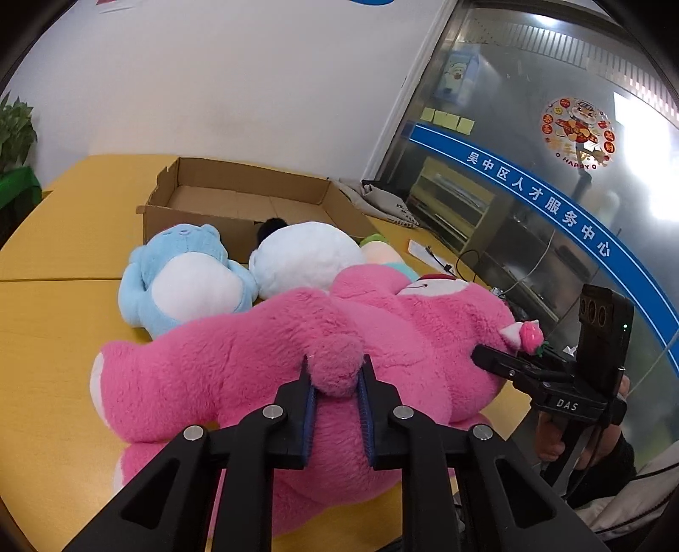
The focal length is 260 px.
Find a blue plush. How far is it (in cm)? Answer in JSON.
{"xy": [182, 277], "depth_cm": 23.4}
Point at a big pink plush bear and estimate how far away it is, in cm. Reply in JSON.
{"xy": [223, 367], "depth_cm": 12.4}
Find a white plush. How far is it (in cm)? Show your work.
Position in the image: (307, 254)
Edge pixels: (248, 265), (360, 250)
Span in the image = sqrt((360 - 248)^2 + (265 - 250)^2) = 113 px
Real span ≈ 14.9 cm
Depth = focal length * real span / span in the image = 260 * 14.9 / 113 = 34.3 cm
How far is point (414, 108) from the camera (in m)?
1.058
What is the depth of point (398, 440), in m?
0.069
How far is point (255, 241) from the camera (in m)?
0.393
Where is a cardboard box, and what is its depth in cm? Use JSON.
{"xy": [234, 198], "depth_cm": 59.7}
